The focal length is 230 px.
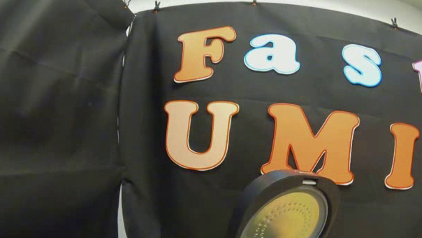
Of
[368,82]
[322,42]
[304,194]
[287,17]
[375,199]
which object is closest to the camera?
[304,194]

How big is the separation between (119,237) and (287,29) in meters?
1.356

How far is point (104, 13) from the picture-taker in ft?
2.944

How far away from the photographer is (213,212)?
2.696 ft

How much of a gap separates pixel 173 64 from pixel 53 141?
0.624m

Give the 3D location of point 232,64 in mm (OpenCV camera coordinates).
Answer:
(88, -265, 929)

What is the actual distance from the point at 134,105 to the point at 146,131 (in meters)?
0.154

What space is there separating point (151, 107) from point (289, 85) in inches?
24.29

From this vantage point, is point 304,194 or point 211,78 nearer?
point 304,194

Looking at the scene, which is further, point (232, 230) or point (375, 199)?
point (375, 199)

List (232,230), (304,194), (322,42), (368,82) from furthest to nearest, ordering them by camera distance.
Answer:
(322,42)
(368,82)
(304,194)
(232,230)

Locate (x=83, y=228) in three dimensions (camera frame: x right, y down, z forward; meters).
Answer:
(-0.515, 0.444, 0.669)

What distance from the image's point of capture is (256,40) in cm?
93.7

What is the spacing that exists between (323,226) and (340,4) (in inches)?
48.66

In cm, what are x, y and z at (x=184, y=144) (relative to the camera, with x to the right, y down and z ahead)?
(-11.2, 11.7, 91.5)

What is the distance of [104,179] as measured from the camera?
33.15 inches

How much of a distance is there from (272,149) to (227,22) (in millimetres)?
719

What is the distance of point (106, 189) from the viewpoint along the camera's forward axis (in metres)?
0.844

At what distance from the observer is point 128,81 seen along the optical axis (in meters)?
1.046

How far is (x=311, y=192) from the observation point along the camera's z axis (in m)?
0.334

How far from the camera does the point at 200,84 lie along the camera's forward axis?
941 millimetres

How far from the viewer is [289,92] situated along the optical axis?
0.832 meters
